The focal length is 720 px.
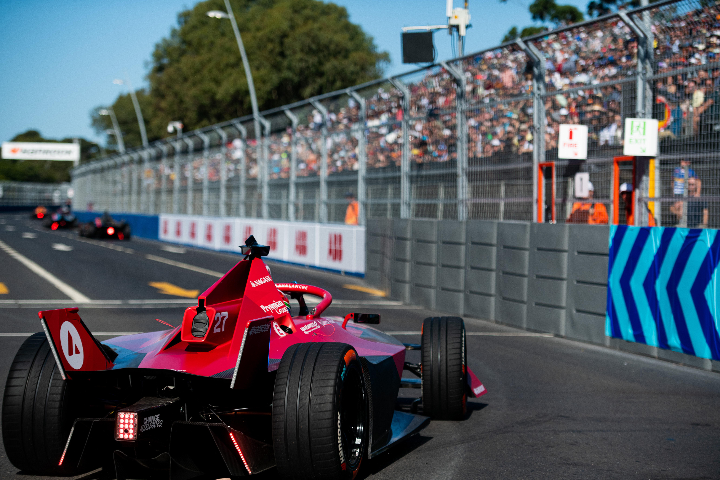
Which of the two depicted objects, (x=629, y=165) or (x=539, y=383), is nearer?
(x=539, y=383)

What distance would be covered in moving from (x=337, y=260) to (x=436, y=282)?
582 cm

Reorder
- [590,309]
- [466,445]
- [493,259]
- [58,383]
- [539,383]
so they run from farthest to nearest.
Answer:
[493,259], [590,309], [539,383], [466,445], [58,383]

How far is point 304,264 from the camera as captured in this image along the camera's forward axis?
739 inches

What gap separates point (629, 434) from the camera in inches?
199

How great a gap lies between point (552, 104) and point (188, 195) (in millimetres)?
20903

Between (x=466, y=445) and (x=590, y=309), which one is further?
(x=590, y=309)

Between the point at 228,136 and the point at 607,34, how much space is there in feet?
55.3

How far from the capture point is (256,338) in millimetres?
3340

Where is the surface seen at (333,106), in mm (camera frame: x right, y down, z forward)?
(-631, -3184, 17172)

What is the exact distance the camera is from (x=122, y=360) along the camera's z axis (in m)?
3.81

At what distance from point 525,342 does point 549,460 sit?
445cm

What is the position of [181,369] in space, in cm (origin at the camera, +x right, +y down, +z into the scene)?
(-85, 62, 343)

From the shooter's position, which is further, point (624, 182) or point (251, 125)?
point (251, 125)

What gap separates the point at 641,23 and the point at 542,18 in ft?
78.5

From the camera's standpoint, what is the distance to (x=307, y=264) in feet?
60.6

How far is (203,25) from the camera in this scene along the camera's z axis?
5519 cm

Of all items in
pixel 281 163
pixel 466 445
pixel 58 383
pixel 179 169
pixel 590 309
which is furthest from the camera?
pixel 179 169

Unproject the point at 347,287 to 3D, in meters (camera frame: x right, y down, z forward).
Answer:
(-0.24, 0.93, 14.02)

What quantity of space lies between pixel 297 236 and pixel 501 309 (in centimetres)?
975

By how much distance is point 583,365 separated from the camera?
7.51 m

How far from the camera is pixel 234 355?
3.64 metres

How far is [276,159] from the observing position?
21.0 metres
